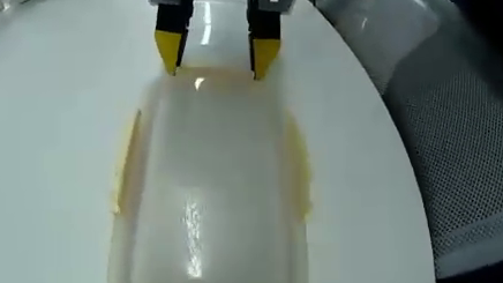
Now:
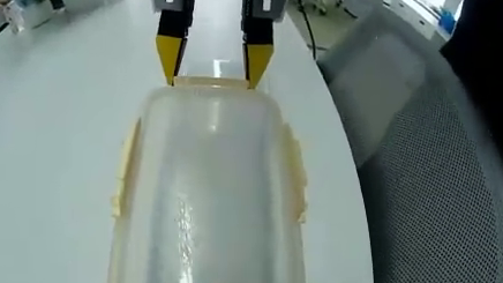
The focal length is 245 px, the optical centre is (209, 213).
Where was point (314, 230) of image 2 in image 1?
[351, 137]
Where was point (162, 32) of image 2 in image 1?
moved
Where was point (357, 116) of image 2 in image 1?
[365, 50]
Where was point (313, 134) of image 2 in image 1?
[326, 55]
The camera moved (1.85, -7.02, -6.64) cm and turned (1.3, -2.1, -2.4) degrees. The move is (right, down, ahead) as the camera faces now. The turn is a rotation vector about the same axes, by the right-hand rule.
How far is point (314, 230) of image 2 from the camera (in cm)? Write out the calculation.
Same point in image 1: (351, 137)
Lens distortion: too large to triangulate
Estimated depth ≈ 23.3 cm
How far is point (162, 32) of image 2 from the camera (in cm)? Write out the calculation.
Same point in image 1: it moved, so can't triangulate
Estimated depth ≈ 15.1 cm
